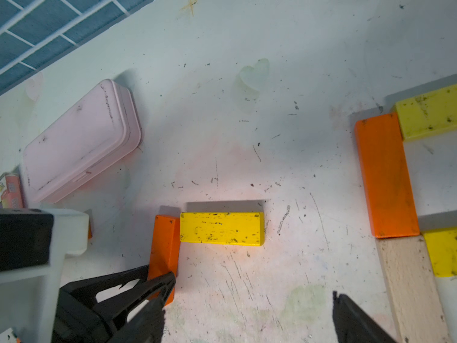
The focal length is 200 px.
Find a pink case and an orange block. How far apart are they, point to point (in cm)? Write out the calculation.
Pink case: pixel (94, 134), depth ~ 25.6 cm
Orange block: pixel (379, 138), depth ~ 16.2 cm
Offset in the image plane ~ 29.6 cm
Depth offset = 25.6 - 16.2 = 9.4 cm
Total distance = sqrt(offset in the image plane**2 + depth offset**2) = sqrt(29.6**2 + 9.4**2) = 31.1 cm
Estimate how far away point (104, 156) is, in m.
0.259
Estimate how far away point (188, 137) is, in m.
0.246
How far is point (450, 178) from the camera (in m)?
0.155
